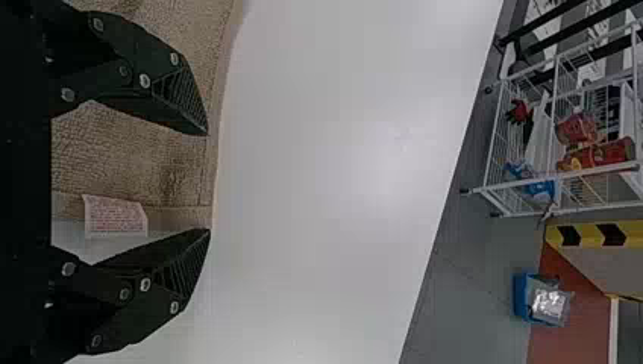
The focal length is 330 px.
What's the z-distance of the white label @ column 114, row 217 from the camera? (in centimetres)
17.2

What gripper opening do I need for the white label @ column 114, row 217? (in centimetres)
1.9

